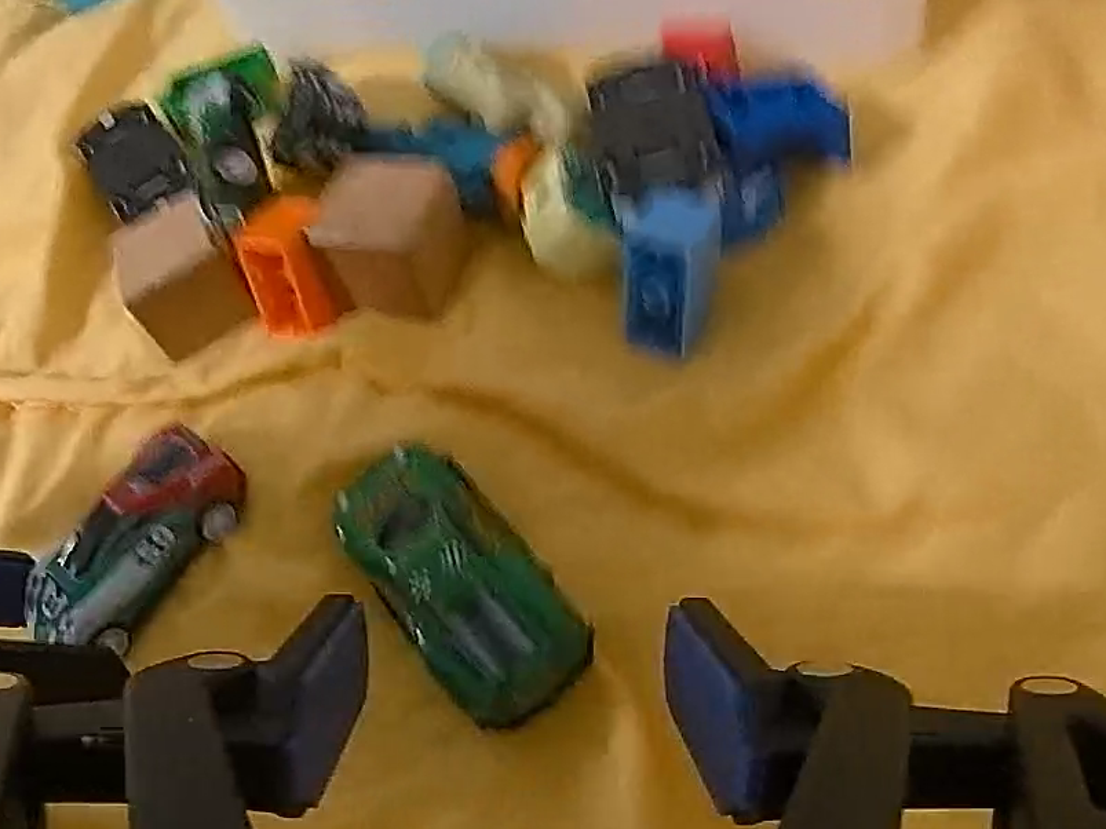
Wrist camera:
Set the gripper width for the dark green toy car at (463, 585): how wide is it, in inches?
The width of the dark green toy car at (463, 585) is 1.1 inches.
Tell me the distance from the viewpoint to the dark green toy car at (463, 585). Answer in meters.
The dark green toy car at (463, 585) is at a depth of 0.184 meters.
